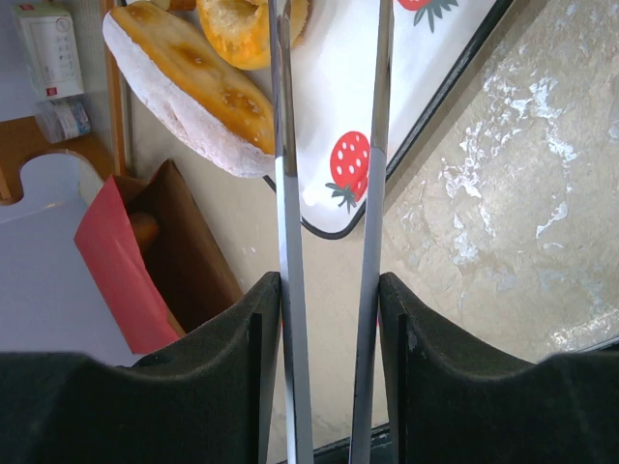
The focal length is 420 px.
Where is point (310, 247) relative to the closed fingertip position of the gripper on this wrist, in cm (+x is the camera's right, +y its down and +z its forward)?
(-0.6, -0.3, 23.8)

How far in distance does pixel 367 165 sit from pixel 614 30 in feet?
0.514

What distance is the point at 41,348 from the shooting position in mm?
818

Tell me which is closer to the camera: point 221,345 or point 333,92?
point 221,345

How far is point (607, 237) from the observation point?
197 mm

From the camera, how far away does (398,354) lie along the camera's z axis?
3.90 inches

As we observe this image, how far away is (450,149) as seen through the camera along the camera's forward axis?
0.243 metres

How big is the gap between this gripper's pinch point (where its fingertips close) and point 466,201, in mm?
138

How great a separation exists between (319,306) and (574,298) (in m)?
0.242

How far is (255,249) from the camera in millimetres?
466

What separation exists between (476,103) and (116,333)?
86.5cm

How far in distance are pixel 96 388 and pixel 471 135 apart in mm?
230

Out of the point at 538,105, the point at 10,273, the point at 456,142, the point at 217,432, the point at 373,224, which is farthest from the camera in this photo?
the point at 10,273

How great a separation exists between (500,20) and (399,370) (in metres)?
0.181

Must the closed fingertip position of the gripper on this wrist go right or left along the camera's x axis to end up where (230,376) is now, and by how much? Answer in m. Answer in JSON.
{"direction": "left", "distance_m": 0.022}

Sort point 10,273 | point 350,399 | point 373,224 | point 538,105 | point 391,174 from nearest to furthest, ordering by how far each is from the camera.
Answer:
point 373,224, point 538,105, point 391,174, point 350,399, point 10,273

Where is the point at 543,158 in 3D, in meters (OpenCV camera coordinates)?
(0.119, -0.038, 0.205)

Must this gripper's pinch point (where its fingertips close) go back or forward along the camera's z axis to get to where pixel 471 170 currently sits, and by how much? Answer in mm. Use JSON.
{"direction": "forward", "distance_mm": 89}

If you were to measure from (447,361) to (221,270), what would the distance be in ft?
1.617

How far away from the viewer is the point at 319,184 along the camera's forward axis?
0.335 m

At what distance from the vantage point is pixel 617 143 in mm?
179

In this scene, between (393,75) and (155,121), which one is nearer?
(393,75)

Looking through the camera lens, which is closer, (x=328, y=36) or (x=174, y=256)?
(x=328, y=36)

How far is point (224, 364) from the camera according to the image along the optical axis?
0.072 m

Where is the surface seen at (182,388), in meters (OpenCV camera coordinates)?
(-0.015, 0.019, 0.051)

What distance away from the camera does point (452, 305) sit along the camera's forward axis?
290 millimetres

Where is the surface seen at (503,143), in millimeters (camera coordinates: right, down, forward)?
(104, -47, 218)
